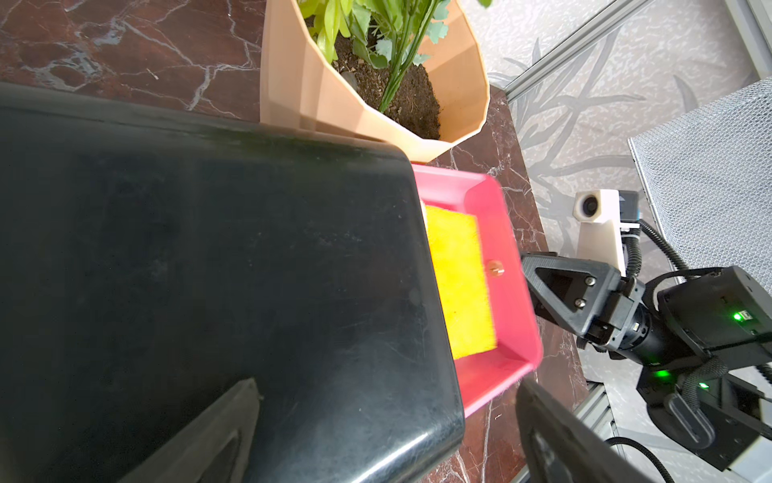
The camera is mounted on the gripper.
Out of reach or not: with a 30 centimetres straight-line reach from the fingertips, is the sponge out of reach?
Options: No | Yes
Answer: No
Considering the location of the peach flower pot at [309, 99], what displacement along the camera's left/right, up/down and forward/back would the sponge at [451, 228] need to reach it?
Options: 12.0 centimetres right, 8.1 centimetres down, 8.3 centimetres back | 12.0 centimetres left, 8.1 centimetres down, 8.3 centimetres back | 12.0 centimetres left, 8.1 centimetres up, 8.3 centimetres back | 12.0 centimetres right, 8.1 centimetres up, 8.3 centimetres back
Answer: 12.0 centimetres left, 8.1 centimetres up, 8.3 centimetres back
